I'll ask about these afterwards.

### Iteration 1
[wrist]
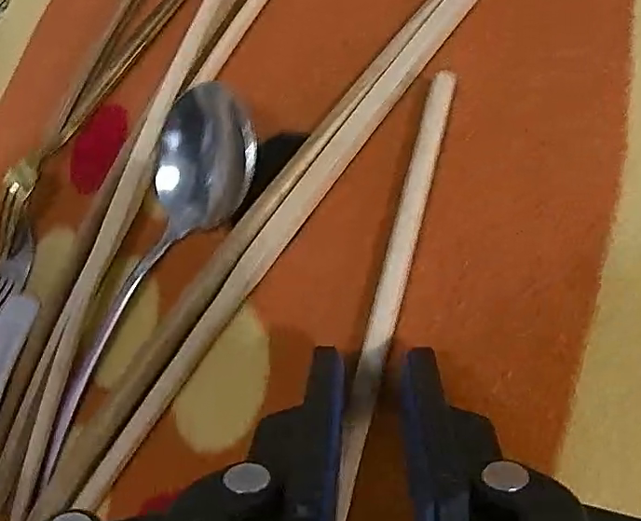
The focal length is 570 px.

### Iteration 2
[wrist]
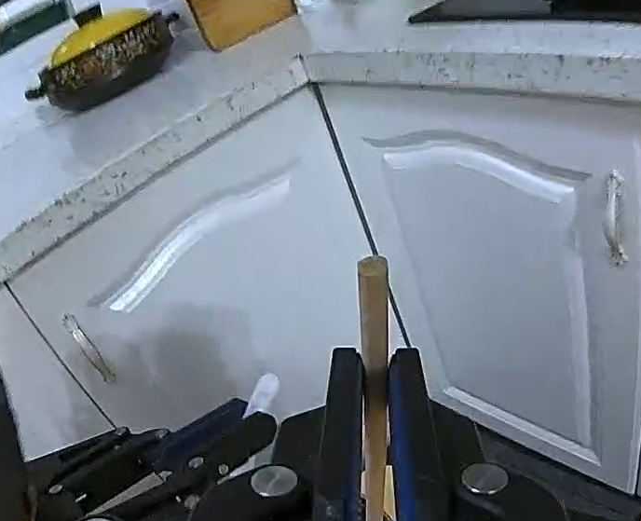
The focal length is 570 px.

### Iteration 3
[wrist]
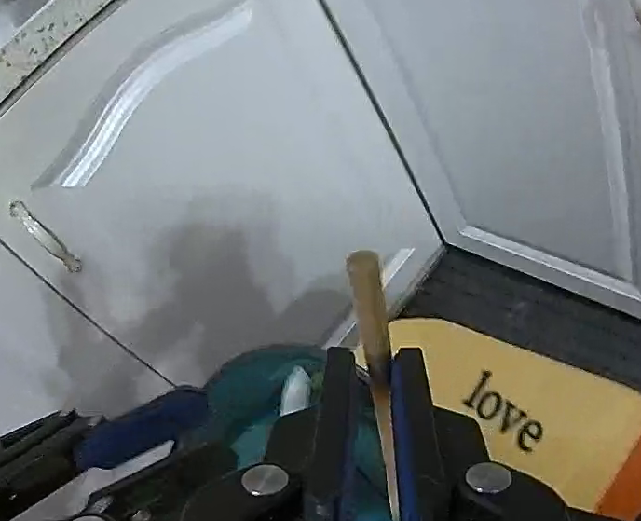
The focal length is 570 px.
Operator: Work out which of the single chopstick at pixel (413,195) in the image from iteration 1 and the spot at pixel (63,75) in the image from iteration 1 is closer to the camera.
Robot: single chopstick at pixel (413,195) in the image from iteration 1
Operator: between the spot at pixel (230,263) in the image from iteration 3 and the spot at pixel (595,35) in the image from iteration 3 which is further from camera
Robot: spot at pixel (230,263) in the image from iteration 3

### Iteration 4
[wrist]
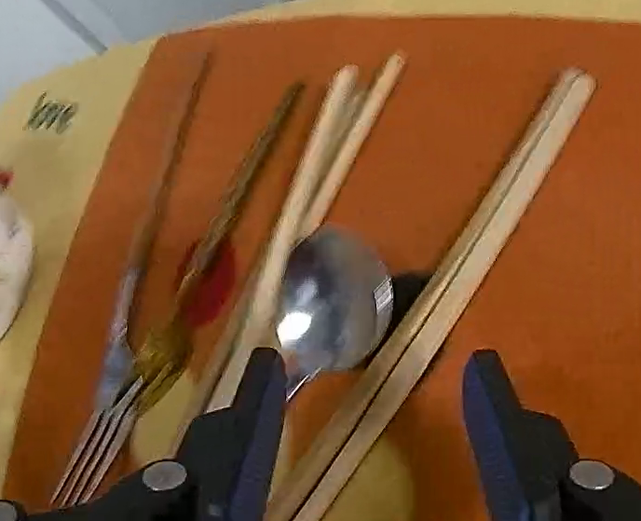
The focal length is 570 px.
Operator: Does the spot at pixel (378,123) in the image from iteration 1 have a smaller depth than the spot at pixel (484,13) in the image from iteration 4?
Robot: yes
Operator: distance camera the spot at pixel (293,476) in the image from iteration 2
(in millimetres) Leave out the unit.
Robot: 82
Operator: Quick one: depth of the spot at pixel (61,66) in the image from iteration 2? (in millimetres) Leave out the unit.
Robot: 846
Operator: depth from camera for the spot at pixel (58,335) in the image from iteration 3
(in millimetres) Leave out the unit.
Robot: 595
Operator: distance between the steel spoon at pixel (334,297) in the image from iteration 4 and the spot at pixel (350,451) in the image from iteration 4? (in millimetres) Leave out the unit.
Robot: 45
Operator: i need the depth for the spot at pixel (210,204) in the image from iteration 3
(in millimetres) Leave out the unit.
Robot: 674
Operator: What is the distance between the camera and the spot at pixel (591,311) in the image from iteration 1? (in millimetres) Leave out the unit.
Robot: 119
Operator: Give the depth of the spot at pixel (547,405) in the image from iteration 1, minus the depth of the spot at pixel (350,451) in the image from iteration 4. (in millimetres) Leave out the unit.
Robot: -41
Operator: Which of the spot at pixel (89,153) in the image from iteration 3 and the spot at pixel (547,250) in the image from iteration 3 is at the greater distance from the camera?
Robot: spot at pixel (547,250) in the image from iteration 3
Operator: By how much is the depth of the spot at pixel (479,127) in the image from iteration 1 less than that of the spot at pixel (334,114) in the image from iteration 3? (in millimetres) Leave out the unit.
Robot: 610
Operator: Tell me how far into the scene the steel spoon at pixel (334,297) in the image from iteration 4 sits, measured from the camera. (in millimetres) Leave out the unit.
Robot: 159
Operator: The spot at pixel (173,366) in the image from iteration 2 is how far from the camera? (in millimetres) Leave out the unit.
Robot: 728
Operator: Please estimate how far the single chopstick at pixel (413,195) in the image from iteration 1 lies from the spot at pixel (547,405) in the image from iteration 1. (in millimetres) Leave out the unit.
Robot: 61
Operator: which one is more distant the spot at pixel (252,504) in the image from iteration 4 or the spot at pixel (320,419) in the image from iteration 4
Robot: spot at pixel (320,419) in the image from iteration 4
